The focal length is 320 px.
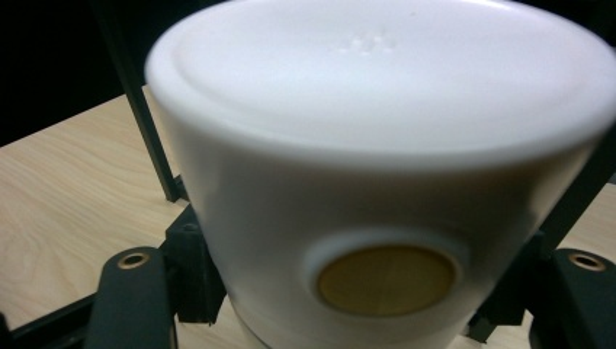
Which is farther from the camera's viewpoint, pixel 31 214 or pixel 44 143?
pixel 44 143

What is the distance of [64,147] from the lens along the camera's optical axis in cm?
36.2

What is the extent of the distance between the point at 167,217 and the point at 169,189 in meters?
0.025

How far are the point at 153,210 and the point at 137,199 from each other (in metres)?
0.023

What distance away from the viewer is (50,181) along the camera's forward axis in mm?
314

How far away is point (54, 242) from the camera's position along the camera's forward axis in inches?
10.15

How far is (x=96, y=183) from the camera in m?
0.313

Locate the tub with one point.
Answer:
[378, 146]

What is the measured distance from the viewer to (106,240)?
26.1 centimetres

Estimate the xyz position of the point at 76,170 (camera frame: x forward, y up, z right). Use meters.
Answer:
(0.329, 0.004, -0.242)

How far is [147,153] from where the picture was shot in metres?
0.352

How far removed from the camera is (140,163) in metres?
0.339

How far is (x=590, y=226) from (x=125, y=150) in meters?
0.481

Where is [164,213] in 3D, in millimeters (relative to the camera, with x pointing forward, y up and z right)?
(286, -35, -129)

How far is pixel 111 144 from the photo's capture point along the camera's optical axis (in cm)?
36.6

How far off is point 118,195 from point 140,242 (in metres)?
0.069
